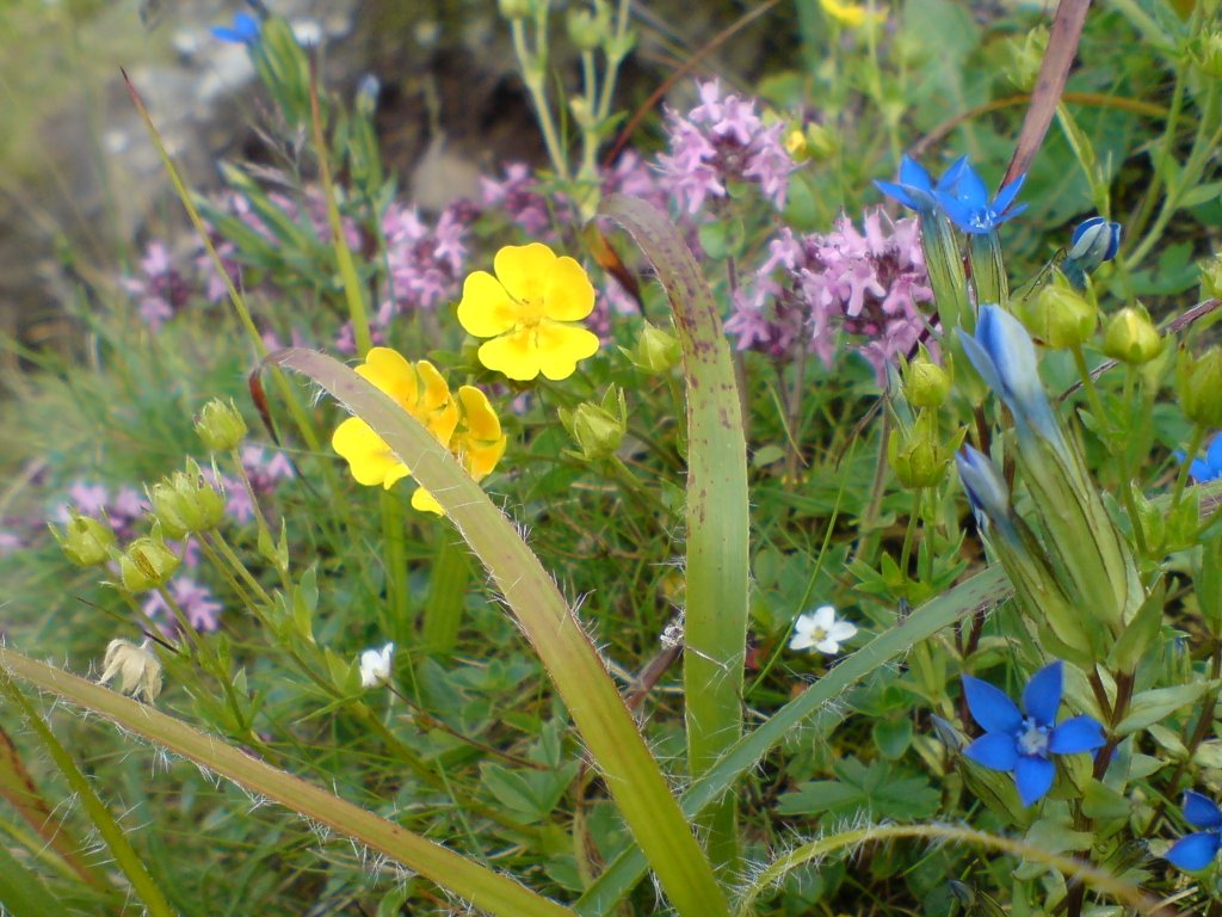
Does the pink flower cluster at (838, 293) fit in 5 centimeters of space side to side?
yes
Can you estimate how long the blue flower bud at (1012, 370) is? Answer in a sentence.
The estimated length of the blue flower bud at (1012, 370) is 1.7 centimeters.
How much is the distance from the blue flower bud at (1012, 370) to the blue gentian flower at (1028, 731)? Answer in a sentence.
A straight line from the blue flower bud at (1012, 370) to the blue gentian flower at (1028, 731) would be 3.9 centimeters long.
